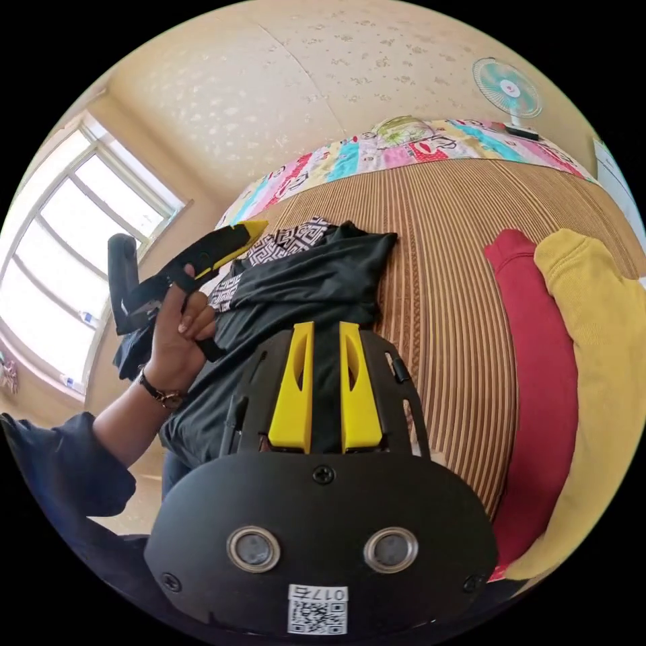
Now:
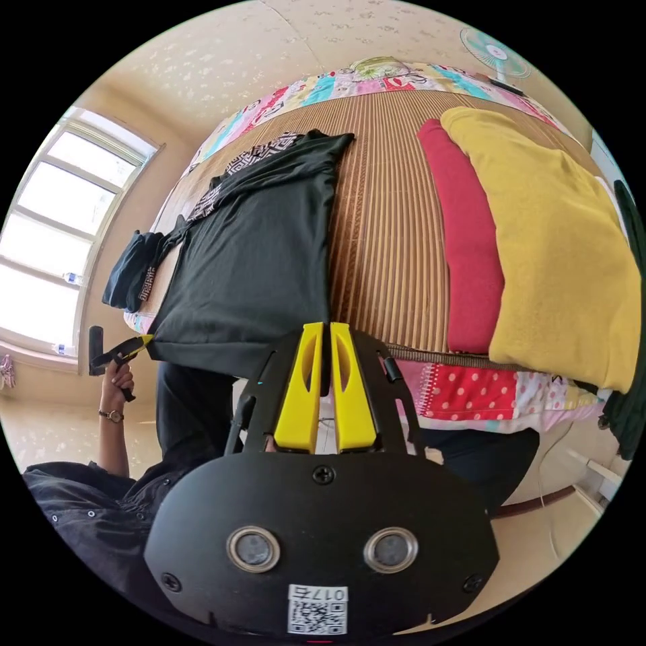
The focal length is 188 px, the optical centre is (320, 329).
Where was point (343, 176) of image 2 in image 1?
[392, 312]
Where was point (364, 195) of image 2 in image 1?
[421, 355]
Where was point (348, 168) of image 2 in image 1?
[398, 297]
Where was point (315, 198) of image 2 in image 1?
hidden
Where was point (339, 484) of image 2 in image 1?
on the gripper
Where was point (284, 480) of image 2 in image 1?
on the gripper
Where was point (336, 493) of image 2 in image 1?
on the gripper
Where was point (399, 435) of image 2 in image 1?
on the gripper
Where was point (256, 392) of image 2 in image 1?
on the gripper
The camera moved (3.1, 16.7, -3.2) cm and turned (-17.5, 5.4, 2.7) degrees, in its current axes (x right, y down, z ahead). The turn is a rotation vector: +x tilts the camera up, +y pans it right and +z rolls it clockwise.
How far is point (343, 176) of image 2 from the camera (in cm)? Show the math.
Match in image 1: (392, 312)
Lens distortion: too large to triangulate
Depth by eye ≈ 26.8 cm
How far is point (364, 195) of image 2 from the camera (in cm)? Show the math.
Match in image 1: (421, 355)
Lens distortion: too large to triangulate
Depth by eye ≈ 24.4 cm
